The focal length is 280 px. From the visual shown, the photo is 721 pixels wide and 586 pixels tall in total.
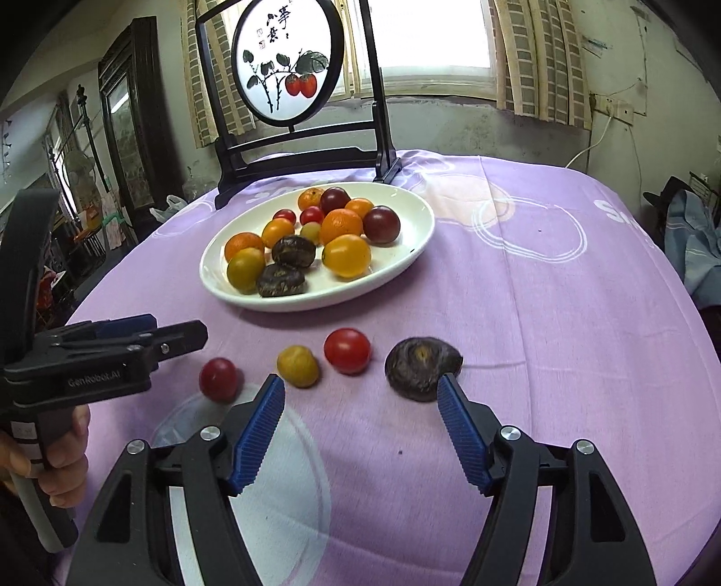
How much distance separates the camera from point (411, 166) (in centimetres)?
46.2

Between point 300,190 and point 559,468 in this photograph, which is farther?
point 300,190

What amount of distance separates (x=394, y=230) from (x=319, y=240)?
80 mm

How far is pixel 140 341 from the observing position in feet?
0.34

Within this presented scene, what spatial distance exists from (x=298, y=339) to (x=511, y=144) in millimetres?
1033

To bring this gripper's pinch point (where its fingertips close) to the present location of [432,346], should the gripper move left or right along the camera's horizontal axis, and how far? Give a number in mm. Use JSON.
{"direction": "right", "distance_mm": 42}

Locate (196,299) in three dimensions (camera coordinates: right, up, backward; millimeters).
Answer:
(-182, 8, -268)

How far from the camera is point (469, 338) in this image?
191 mm

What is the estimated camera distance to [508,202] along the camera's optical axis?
0.32 m

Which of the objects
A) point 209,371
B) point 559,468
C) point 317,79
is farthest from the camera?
point 317,79

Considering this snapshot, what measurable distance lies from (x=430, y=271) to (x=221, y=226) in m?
0.33

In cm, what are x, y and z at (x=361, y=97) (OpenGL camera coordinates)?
(-0.1, 78.5, -82.3)

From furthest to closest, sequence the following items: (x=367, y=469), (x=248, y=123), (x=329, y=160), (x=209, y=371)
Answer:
(x=248, y=123)
(x=329, y=160)
(x=209, y=371)
(x=367, y=469)

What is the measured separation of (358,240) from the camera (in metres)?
0.23

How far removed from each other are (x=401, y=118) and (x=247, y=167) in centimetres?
66.8

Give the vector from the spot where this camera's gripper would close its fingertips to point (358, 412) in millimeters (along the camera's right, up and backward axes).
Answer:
(-3, -28, -33)

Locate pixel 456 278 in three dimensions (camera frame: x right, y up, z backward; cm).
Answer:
(8.4, 2.6, -23.8)

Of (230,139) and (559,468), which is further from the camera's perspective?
(230,139)

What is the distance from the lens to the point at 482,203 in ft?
1.05

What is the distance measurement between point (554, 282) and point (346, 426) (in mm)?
215

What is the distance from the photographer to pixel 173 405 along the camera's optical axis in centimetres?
17.6

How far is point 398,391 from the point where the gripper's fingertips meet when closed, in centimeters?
4.2

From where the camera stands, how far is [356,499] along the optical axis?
0.12m

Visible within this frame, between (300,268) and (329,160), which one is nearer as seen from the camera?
(300,268)

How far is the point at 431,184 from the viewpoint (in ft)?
1.25

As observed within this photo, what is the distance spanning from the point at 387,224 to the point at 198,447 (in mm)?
243

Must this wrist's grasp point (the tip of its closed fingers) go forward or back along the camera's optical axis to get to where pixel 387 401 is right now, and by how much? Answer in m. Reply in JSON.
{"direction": "forward", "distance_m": 0.036}
